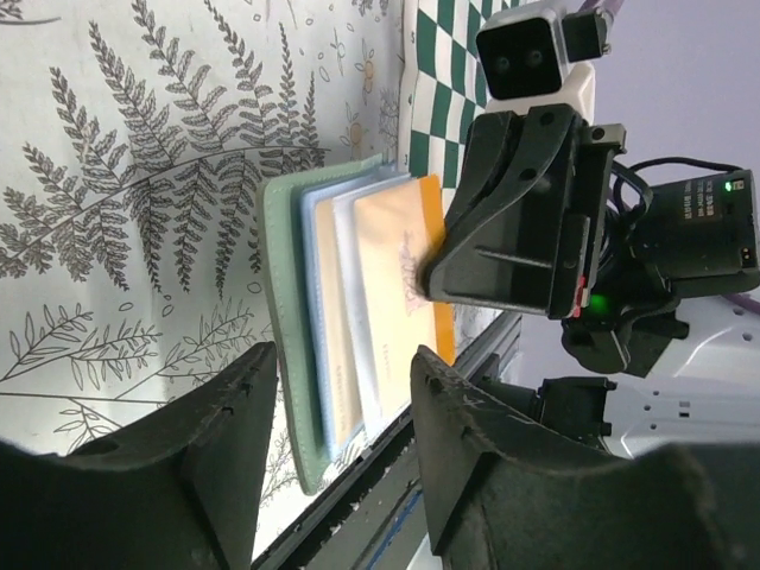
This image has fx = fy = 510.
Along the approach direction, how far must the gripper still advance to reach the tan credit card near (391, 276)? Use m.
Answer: 0.045 m
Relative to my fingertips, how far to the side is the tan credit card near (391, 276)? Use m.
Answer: right: 0.018 m
